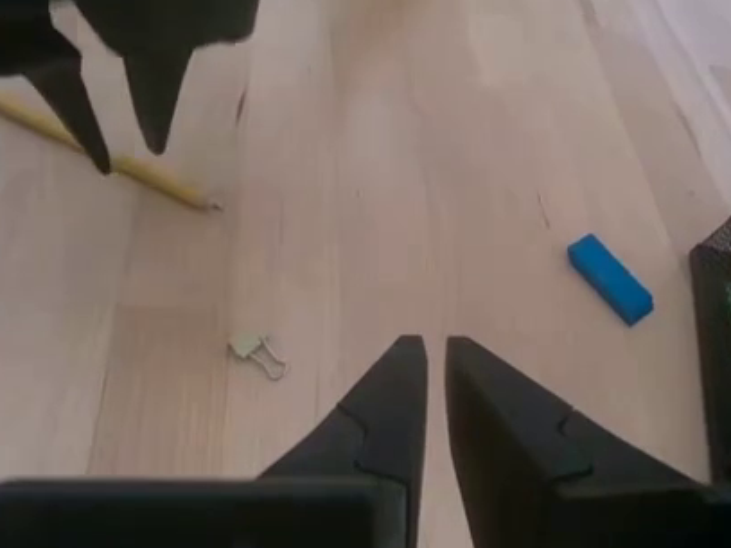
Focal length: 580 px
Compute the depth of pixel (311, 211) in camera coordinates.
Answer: About 28.7 cm.
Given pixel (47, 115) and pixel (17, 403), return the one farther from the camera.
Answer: Pixel (47, 115).
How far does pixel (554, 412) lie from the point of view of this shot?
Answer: About 7.5 cm.
